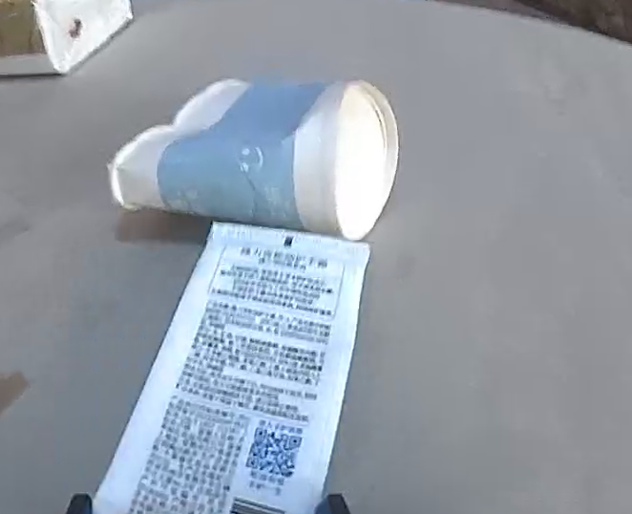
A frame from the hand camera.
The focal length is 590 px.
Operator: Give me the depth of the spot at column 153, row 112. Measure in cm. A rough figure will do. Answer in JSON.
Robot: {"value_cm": 27}
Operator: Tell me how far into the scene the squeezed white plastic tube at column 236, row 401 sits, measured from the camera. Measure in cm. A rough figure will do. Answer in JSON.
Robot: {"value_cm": 13}
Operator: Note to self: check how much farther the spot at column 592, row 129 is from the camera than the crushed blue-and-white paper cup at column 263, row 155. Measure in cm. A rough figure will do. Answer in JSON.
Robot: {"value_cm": 8}
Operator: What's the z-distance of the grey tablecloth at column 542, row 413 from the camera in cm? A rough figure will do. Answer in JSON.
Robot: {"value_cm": 15}
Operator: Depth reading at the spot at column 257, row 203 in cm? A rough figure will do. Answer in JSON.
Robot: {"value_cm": 17}
